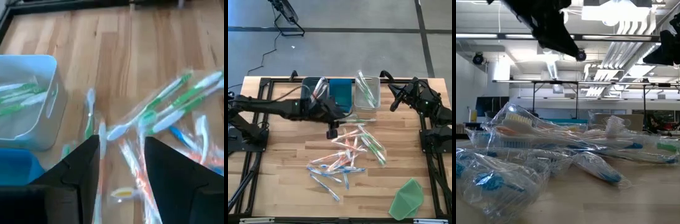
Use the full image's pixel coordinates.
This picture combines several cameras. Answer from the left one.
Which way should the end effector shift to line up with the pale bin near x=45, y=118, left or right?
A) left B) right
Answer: A
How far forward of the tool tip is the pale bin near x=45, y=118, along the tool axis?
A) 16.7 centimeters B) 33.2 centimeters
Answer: A
